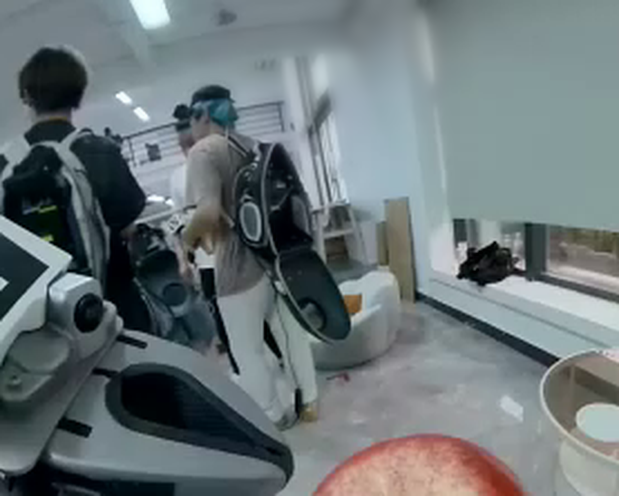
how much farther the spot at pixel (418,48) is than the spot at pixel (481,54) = 0.69m.
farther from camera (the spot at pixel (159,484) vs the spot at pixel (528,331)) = The spot at pixel (528,331).
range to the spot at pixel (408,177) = 3.15m.
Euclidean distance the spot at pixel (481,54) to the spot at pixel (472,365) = 2.15m.
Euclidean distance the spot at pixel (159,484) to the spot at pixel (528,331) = 2.20m.
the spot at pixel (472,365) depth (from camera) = 1.88m.
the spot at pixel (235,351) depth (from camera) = 1.76m.
